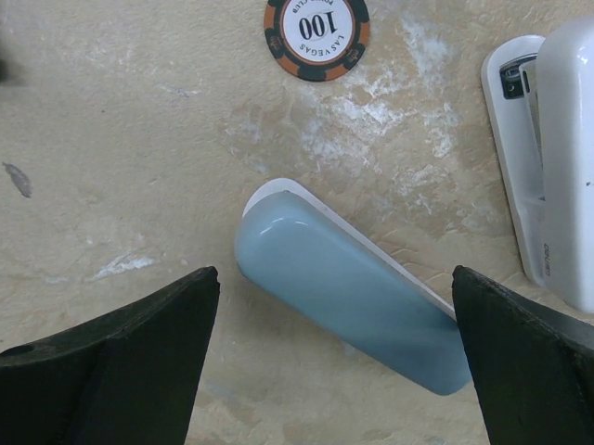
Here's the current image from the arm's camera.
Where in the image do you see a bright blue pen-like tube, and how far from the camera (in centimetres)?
I can't spot any bright blue pen-like tube.
how far is it point (1, 229) to the stapler @ (590, 158)
Answer in centimetres. Reply in plain English.
The real-world distance between point (1, 229) and the stapler @ (590, 158) is approximately 21.4 cm.
